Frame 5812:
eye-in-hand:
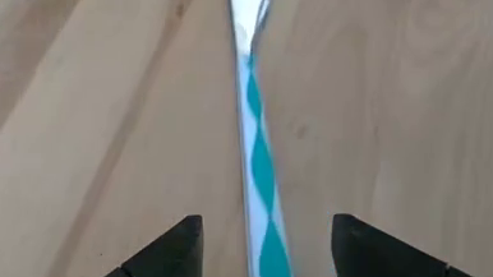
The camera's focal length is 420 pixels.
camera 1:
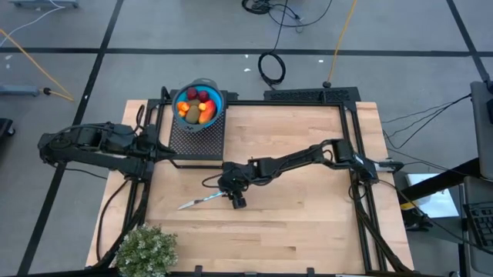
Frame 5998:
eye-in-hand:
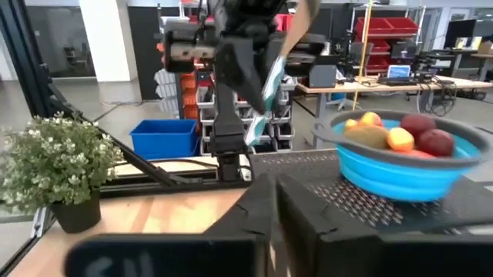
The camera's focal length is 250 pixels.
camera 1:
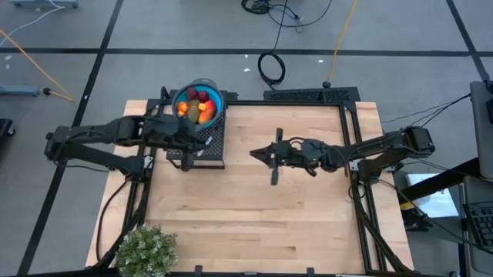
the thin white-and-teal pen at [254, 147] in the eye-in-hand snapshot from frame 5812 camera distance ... 155 mm.
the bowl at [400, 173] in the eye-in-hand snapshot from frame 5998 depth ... 285 mm.
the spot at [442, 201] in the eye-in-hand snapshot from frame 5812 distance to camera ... 153 mm.
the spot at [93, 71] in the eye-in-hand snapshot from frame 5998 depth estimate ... 4769 mm.
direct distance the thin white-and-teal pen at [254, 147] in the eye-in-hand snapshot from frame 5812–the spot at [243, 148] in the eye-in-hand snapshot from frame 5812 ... 4 mm.
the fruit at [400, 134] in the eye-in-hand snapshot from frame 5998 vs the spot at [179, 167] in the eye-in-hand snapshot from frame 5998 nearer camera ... The fruit at [400, 134] in the eye-in-hand snapshot from frame 5998.
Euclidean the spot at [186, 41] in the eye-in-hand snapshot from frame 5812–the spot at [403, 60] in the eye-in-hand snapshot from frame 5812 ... 93 mm.
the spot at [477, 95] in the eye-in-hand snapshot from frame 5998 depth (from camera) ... 2522 mm.
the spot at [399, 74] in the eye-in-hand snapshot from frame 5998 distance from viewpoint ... 2406 mm.
